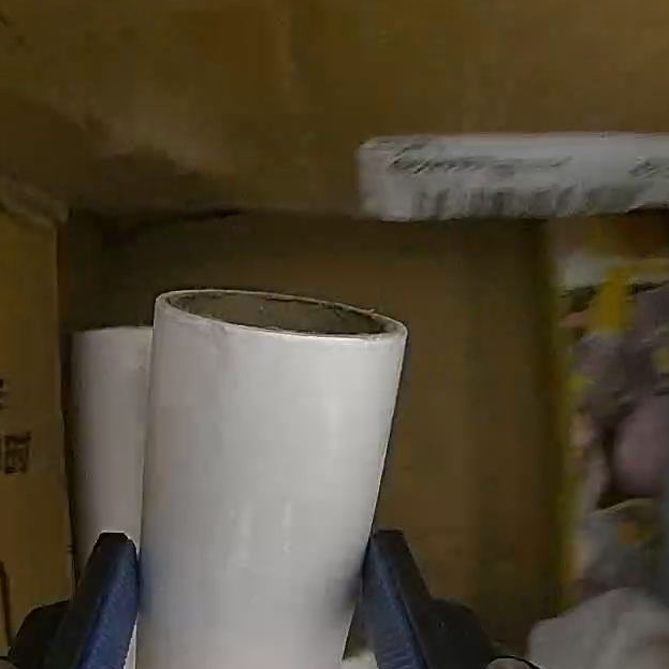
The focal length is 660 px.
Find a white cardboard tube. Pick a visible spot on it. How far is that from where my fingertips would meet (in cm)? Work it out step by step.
Where the fingertips would meet: pixel (246, 552), depth ≈ 12.9 cm
White cardboard tube: pixel (272, 393), depth ≈ 9.4 cm
Forward = object depth - fingertip depth = 9.4 - 12.9 = -3.5 cm
Right of the fingertips ≈ 0.3 cm
Down from the fingertips ≈ -3.3 cm
Distance = √(forward² + right² + down²) = √((-3.5)² + 0.3² + (-3.3)²) = 4.8 cm
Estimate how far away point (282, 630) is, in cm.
10.1
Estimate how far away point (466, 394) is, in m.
0.19
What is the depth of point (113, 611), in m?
0.10
